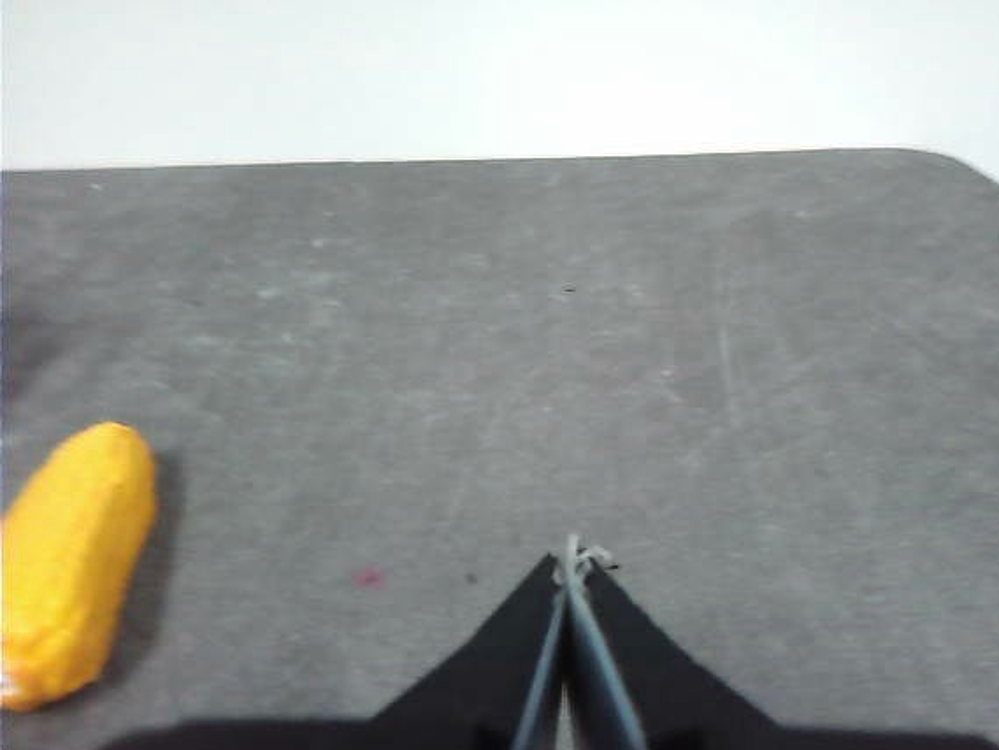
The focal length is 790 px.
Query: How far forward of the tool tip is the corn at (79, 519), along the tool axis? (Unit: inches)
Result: approximately 5 inches
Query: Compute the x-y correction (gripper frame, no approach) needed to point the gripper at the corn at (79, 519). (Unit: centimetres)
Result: 17 centimetres left, then 6 centimetres down
